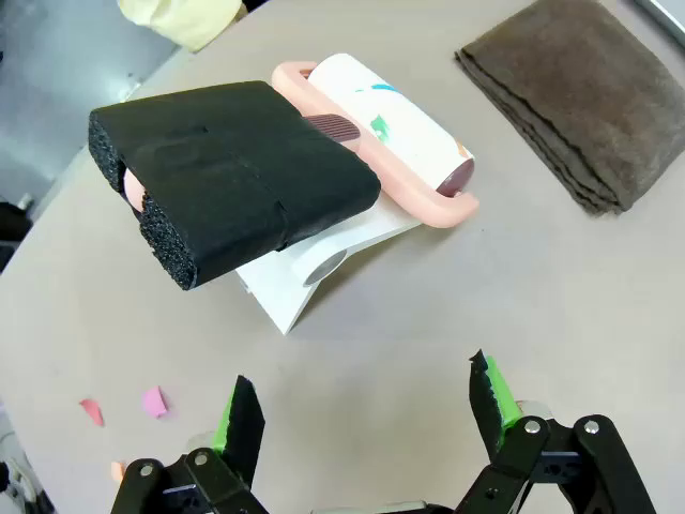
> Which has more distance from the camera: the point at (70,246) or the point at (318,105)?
point at (70,246)
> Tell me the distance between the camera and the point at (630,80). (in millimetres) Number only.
227
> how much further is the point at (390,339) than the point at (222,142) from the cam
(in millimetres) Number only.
116
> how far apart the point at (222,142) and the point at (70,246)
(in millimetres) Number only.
259
